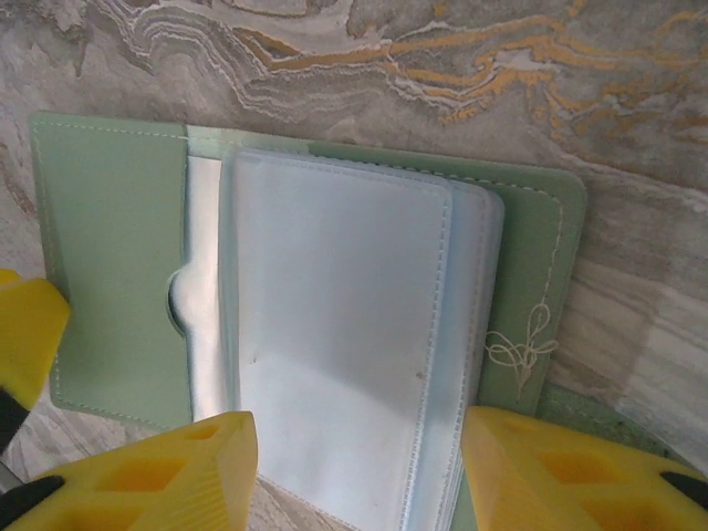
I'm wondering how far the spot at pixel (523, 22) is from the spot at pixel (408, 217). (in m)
0.040 meters

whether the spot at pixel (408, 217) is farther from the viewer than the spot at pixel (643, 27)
yep

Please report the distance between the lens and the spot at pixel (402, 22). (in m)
0.087 meters

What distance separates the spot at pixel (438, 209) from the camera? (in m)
0.085 meters

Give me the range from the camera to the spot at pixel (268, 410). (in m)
0.127 meters

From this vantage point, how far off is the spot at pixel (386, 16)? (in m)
0.088 meters

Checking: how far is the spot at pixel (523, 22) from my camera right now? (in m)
0.076 meters

